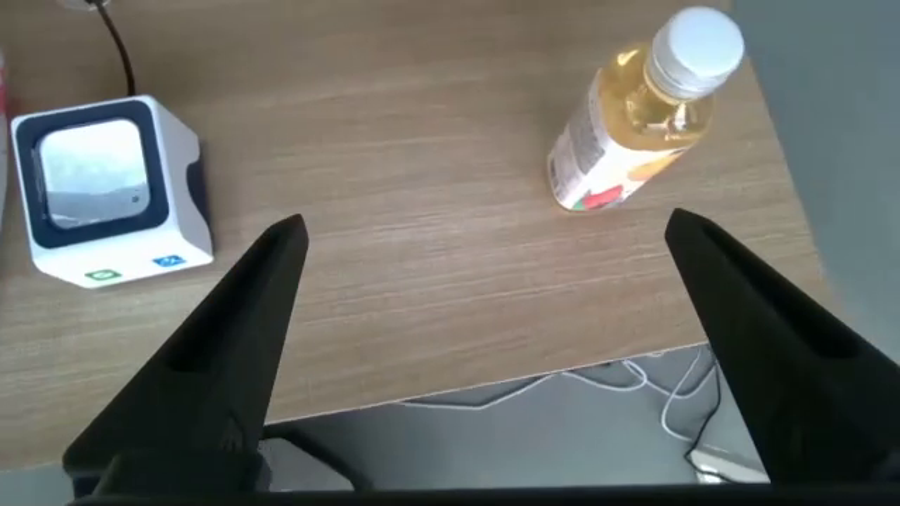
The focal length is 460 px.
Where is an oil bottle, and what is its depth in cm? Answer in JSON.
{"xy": [640, 114], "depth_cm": 24.1}
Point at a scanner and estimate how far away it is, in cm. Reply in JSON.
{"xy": [107, 190], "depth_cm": 29.9}
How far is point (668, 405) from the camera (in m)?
1.046
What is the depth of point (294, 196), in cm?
36.7
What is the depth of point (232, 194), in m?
0.364
